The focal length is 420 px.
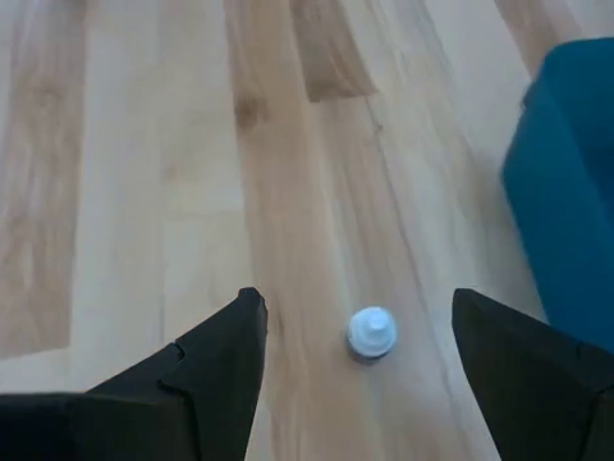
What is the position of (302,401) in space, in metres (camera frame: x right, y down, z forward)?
(-0.002, 0.073, 0.176)

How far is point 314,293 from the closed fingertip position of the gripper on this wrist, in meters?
0.087

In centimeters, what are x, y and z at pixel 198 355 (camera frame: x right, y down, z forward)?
(-1.8, 2.1, 7.0)

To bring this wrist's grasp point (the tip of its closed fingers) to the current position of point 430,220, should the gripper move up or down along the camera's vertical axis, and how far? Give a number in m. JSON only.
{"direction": "up", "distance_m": 0.024}

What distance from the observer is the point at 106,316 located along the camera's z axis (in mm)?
196

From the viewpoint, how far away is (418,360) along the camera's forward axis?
0.180 metres

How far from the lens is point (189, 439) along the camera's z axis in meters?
0.059

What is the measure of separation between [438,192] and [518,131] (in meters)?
0.048

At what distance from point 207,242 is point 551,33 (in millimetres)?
244

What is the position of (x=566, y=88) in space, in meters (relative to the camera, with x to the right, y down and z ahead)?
(0.112, -0.061, 0.174)

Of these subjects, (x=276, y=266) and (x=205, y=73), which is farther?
(x=205, y=73)

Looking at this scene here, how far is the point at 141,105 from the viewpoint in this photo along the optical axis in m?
0.246

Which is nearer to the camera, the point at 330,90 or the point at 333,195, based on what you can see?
the point at 333,195

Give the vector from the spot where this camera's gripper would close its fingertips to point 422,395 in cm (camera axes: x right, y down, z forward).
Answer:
(3.5, 5.1, 6.5)

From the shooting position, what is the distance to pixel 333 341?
0.185 metres

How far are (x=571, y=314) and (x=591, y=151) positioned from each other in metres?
0.105

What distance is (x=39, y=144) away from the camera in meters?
0.239

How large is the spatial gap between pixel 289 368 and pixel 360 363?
31 mm

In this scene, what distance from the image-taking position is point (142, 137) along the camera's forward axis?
23.6cm

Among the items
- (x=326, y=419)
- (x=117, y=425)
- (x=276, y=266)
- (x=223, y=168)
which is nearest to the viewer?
(x=117, y=425)

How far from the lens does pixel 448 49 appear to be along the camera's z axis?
251 millimetres

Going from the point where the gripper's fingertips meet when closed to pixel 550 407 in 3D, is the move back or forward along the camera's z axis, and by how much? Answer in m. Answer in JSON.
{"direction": "back", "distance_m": 0.042}

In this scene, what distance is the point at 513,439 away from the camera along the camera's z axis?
77 millimetres

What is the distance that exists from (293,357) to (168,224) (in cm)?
9.3

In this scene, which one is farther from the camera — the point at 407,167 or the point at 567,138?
the point at 407,167

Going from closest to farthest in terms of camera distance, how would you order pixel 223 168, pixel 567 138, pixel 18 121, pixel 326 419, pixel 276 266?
pixel 567 138 < pixel 326 419 < pixel 276 266 < pixel 223 168 < pixel 18 121

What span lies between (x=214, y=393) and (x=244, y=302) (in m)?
0.031
